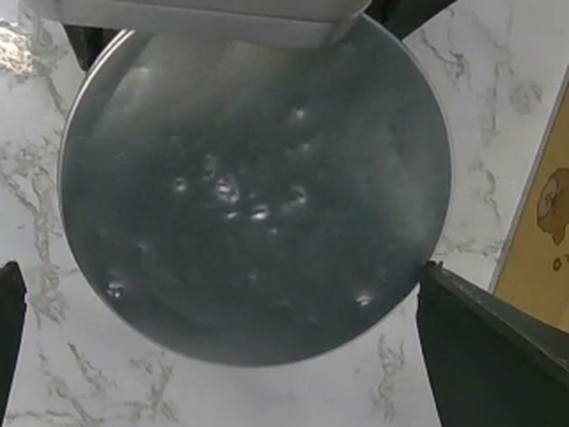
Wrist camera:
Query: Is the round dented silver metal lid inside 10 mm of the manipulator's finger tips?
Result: no
